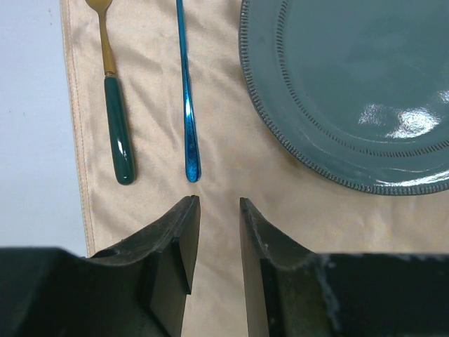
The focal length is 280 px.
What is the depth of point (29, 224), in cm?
22.1
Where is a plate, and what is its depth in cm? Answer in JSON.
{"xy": [346, 77], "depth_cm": 19.5}
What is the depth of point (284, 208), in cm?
21.0
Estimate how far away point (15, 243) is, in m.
0.223
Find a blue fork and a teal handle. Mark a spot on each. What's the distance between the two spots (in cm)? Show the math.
Blue fork: pixel (191, 142), depth ≈ 21.0 cm
Teal handle: pixel (121, 143), depth ≈ 20.4 cm
Offset across the image ≈ 5.2 cm
Depth offset = 21.0 − 20.4 = 0.6 cm
Total distance = √(offset across the image² + depth offset²) = √(5.2² + 0.6²) = 5.2 cm
